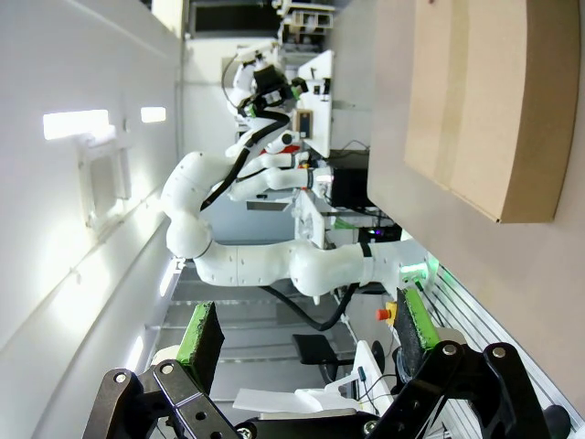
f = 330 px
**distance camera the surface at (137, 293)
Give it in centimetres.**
389 centimetres or so.

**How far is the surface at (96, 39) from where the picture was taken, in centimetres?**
Its depth is about 253 centimetres.

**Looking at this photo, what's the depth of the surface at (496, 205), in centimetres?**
Its depth is about 31 centimetres.

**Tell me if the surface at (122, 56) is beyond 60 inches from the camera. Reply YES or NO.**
YES

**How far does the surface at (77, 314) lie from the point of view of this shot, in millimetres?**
2462 millimetres from the camera.

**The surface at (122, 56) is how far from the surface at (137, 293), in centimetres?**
It's about 291 centimetres.

